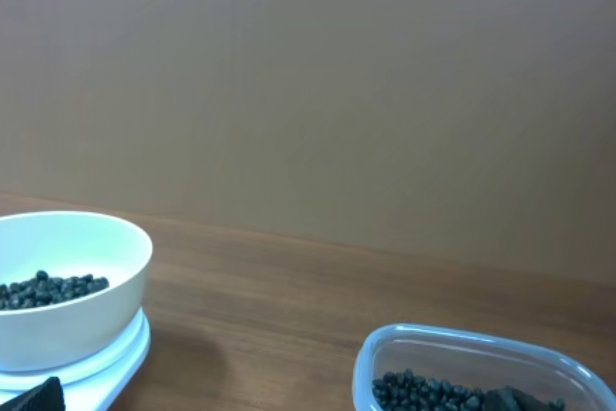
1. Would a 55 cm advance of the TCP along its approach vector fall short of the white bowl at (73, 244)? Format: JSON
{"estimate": false}
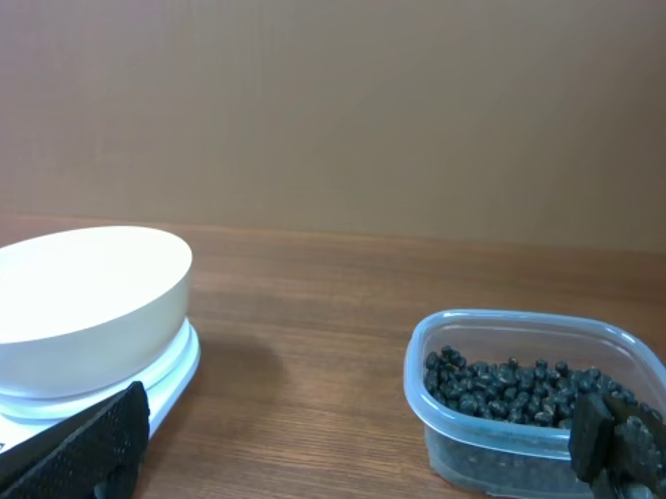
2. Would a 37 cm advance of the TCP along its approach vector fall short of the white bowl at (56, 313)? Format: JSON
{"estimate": false}
